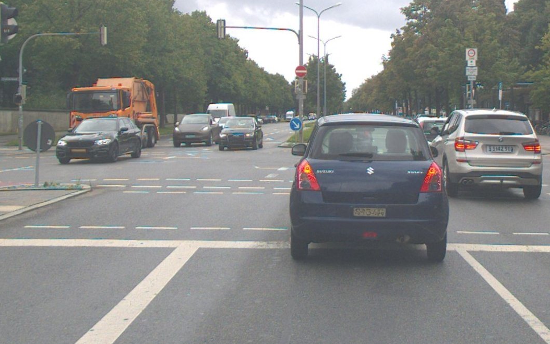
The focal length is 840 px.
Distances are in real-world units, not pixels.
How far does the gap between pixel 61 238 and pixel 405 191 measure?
4.57m

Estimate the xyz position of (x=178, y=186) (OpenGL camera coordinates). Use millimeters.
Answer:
(-1972, -278, -17610)

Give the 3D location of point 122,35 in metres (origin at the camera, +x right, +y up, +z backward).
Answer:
(-10.26, 8.77, -57.51)

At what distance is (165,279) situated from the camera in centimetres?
799

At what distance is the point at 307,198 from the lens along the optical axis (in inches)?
328

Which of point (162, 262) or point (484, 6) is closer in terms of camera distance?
point (162, 262)

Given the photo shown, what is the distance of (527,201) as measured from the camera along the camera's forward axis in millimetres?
15358

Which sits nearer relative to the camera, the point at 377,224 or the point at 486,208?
the point at 377,224

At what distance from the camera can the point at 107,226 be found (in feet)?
38.1

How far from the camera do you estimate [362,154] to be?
8314mm

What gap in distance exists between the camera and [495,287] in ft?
24.8

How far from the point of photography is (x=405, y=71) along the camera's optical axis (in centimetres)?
7535

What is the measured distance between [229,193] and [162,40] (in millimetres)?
47883

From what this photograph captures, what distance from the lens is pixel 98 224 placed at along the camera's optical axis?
11.8 metres

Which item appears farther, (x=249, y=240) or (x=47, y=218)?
(x=47, y=218)

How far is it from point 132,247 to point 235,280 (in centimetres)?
220

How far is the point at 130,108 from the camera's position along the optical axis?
3988 centimetres

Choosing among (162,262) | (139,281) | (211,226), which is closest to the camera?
(139,281)

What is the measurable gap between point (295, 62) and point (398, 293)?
3551 centimetres

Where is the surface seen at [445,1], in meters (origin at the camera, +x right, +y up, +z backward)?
(12.93, 12.33, -62.69)

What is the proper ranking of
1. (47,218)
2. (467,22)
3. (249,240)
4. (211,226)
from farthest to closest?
(467,22) → (47,218) → (211,226) → (249,240)

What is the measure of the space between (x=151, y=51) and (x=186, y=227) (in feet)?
171

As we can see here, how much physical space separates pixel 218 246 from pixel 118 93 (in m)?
30.5
